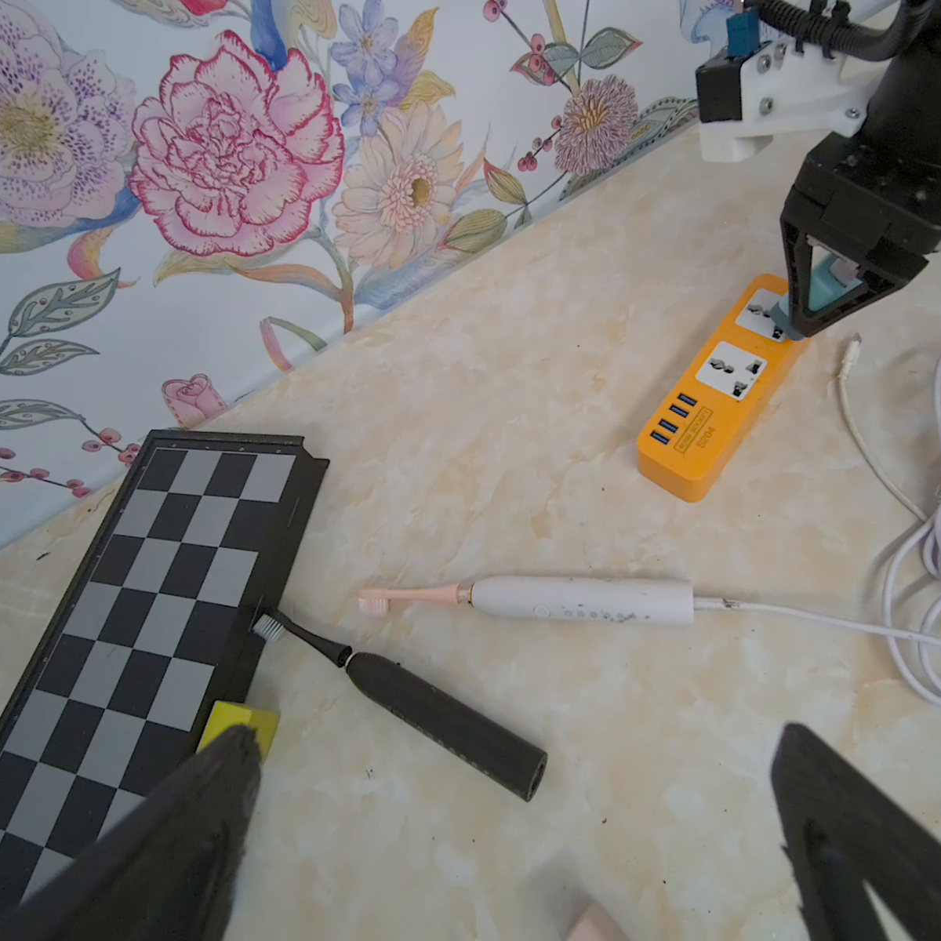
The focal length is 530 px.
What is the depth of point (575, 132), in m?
0.493
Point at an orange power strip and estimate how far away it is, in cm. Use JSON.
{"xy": [700, 423], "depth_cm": 33.0}
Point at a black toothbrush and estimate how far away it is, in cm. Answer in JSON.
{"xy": [434, 713], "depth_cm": 30.2}
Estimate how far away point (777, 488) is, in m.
0.333
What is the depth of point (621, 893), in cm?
26.4
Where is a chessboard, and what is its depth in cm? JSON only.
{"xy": [151, 648], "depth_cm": 35.2}
